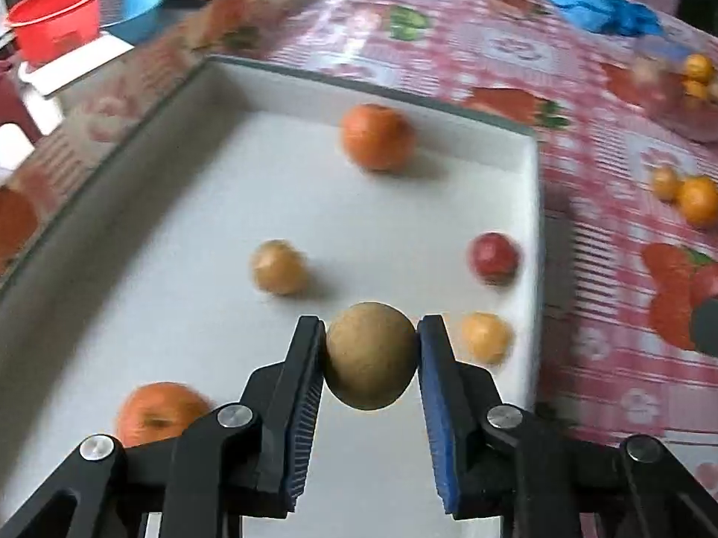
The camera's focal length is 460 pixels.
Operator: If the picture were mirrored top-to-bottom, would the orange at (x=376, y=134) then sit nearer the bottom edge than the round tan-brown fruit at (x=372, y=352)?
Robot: Yes
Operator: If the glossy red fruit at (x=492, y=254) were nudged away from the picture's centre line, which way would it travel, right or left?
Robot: Right
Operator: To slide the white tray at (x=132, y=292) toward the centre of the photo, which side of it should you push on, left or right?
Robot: Left
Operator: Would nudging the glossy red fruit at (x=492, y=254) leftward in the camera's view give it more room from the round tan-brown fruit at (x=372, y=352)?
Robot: No
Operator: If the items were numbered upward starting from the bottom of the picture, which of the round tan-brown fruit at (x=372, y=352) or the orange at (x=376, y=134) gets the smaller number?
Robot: The round tan-brown fruit
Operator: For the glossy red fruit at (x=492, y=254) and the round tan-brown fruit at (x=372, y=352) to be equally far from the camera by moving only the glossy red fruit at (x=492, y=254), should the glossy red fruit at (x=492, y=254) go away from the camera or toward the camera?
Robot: Toward the camera
